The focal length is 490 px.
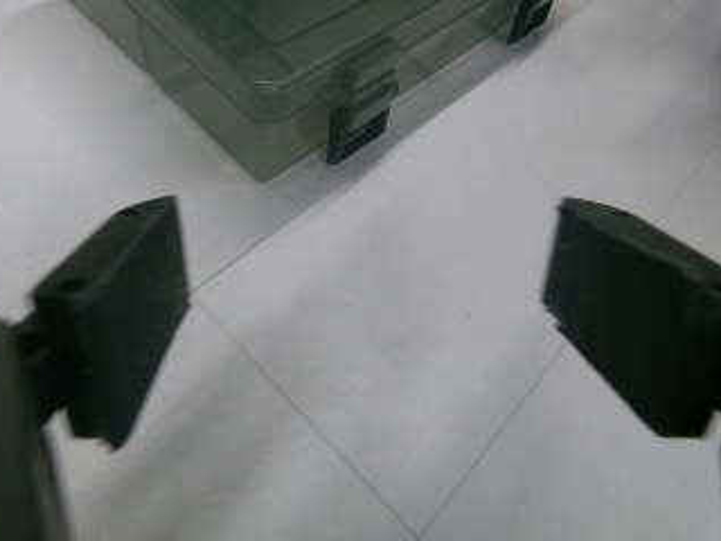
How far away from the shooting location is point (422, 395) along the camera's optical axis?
0.146 metres

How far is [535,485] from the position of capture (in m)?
0.140

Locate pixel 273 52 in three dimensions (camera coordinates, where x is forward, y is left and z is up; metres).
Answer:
(0.136, 0.024, 0.061)

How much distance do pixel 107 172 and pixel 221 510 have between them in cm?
11.2

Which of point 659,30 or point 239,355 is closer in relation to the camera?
point 239,355

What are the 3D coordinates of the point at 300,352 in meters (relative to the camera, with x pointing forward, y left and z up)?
(0.144, 0.018, -0.024)

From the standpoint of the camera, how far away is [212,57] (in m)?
0.134

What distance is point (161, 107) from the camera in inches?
6.89

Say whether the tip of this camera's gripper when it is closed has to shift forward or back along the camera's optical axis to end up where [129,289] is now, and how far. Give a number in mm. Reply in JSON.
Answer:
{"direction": "back", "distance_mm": 31}

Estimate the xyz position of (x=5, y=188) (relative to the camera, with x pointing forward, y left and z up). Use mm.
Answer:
(148, 112, 26)

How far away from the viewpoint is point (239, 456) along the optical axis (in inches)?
5.00

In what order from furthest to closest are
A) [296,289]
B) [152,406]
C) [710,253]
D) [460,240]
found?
[710,253], [460,240], [296,289], [152,406]

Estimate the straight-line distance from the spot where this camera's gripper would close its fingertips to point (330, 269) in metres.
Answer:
0.052

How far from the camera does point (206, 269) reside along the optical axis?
0.490 feet

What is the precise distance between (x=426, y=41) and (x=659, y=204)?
115 millimetres

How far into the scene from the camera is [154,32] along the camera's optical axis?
0.498 feet

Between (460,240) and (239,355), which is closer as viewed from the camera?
(239,355)

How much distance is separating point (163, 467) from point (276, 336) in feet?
0.149

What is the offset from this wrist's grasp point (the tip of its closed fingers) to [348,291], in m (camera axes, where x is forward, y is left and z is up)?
(0.048, 0.003, -0.011)

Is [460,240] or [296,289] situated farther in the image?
[460,240]

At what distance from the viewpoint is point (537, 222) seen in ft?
0.611

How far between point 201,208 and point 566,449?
13.6cm

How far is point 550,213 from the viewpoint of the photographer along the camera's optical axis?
18.9cm

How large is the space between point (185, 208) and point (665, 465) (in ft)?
0.557

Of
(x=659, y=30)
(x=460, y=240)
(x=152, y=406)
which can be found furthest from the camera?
(x=659, y=30)

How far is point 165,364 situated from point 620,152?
199 millimetres

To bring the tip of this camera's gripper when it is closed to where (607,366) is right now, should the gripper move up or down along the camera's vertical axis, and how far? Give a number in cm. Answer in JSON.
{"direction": "down", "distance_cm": 2.2}
